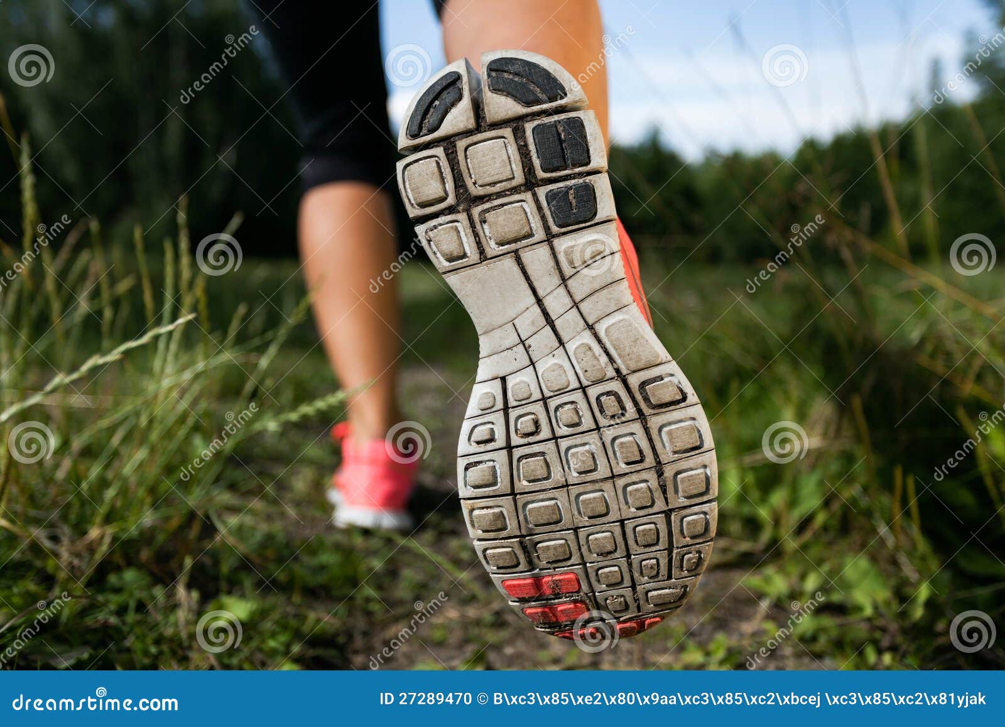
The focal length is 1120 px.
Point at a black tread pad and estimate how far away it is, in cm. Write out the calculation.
Pixel: (524, 81)
Opposite edges: (487, 70), (566, 95)
Span in the image = sqrt((566 - 487)**2 + (95 - 70)**2) = 83 px
Real span ~ 4.2 cm
Distance from the camera = focal length * real span / span in the image = 1120 * 4.2 / 83 = 56.7 cm
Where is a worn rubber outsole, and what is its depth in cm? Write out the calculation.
Pixel: (555, 356)
Opposite edges: (482, 58), (631, 633)
Span in the image = sqrt((631 - 482)**2 + (633 - 58)**2) = 594 px
Real span ~ 30.1 cm
Distance from the camera = focal length * real span / span in the image = 1120 * 30.1 / 594 = 56.8 cm
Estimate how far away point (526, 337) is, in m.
0.573
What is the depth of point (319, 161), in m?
0.837
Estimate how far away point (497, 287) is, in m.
0.575
